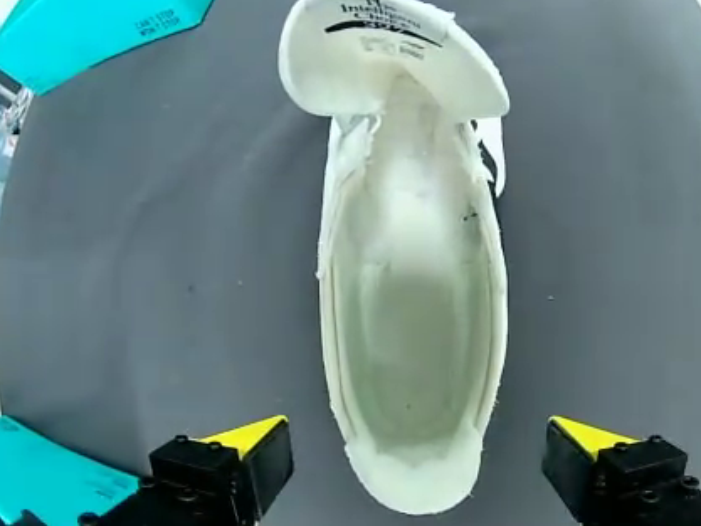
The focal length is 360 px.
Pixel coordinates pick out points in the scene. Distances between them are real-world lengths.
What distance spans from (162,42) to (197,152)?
166 millimetres

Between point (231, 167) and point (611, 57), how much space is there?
0.345 metres

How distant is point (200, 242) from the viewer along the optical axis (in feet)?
0.790

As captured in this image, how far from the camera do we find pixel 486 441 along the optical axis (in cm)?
20.1

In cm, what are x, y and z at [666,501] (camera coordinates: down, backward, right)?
(4.7, -3.6, 6.0)

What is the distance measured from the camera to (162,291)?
24.1 centimetres

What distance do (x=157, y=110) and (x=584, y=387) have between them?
0.411m

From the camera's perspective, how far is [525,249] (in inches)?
8.43

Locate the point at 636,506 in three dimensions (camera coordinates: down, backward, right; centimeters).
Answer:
(4.7, -3.9, 5.3)

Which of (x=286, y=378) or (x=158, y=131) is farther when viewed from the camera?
(x=158, y=131)

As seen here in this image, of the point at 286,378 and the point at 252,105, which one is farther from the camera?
the point at 252,105

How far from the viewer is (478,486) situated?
0.198 m

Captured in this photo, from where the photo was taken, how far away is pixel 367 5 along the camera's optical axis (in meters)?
0.071

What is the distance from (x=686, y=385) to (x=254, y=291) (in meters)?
0.352

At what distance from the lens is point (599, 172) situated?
8.43 inches

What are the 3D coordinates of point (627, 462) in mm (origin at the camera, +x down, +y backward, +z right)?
(43, -49, 57)

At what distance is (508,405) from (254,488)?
18.4 cm

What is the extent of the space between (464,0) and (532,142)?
157 mm

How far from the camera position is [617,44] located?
22.6 centimetres

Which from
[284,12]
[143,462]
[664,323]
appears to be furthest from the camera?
[284,12]

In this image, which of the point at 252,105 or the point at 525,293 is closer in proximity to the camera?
the point at 525,293

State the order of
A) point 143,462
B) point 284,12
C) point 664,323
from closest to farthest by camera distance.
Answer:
point 664,323
point 143,462
point 284,12

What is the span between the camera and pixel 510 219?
0.218 meters
